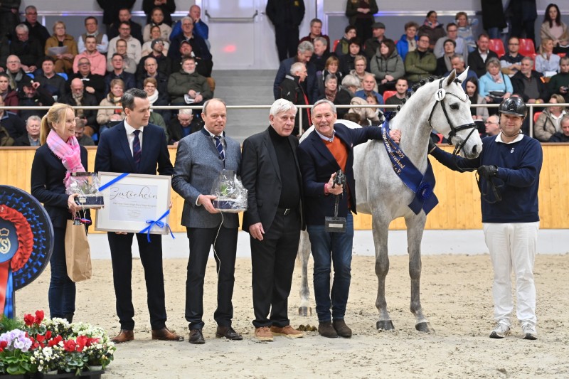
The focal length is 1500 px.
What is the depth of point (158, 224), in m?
10.830
